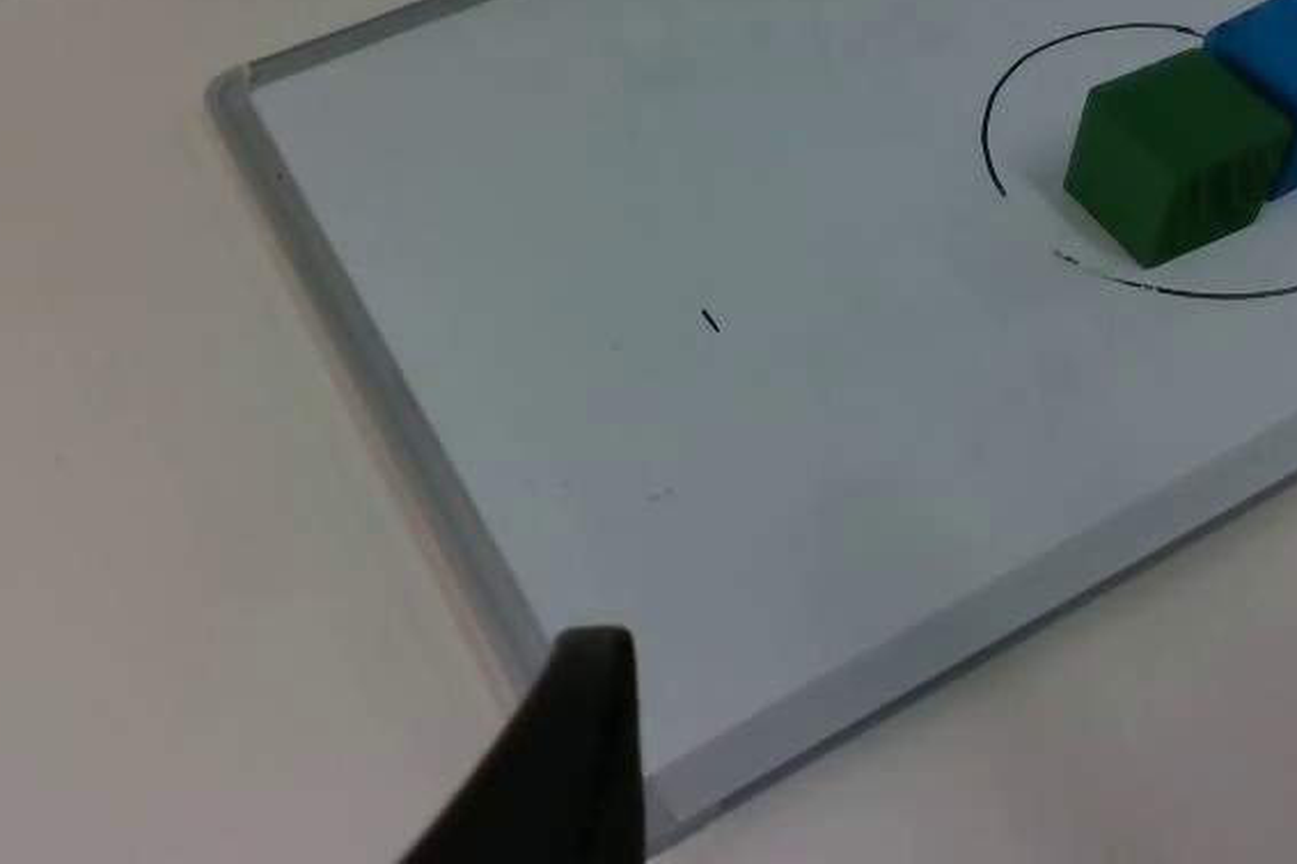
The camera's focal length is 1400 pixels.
1. Does the green cube at x=1181, y=147 measure narrower than 10 cm?
Options: No | Yes
Yes
2. What displacement of the green cube at x=1181, y=147, in camera-frame left/right, up/down and forward/back, would make it coincide with the circle at x=1034, y=56?
Options: 2.0 cm to the left, 5.4 cm down and 11.4 cm forward | 2.0 cm to the left, 5.4 cm up and 11.4 cm forward
2.0 cm to the left, 5.4 cm up and 11.4 cm forward
